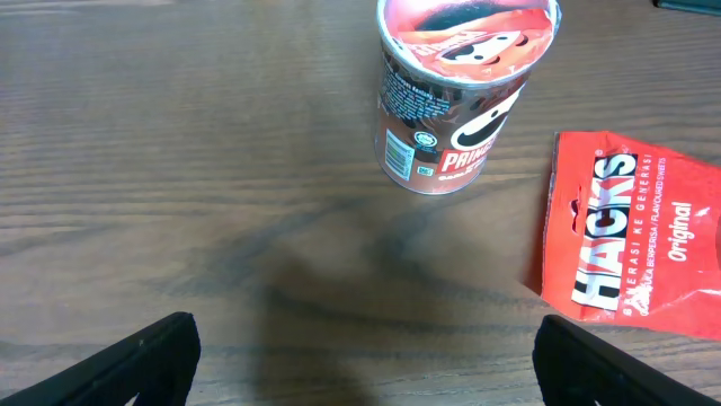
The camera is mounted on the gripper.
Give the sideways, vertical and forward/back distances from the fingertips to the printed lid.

4.0cm to the right, 6.7cm up and 7.5cm forward.

